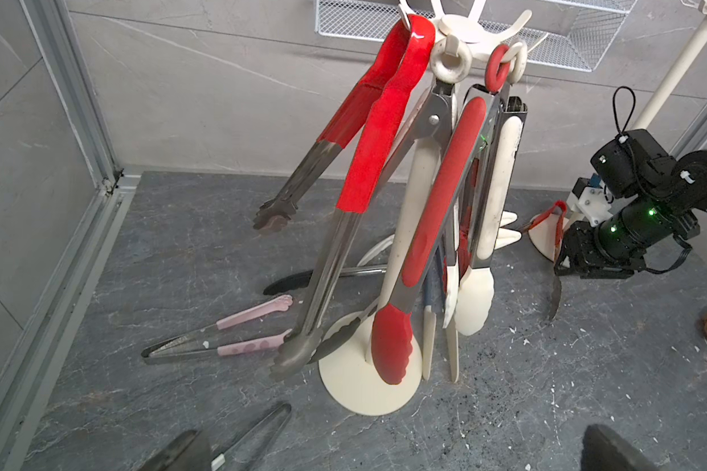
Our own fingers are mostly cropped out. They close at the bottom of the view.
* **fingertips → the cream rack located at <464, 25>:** 8.6 in
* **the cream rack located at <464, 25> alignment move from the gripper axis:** 1.6 in right, then 3.6 in up
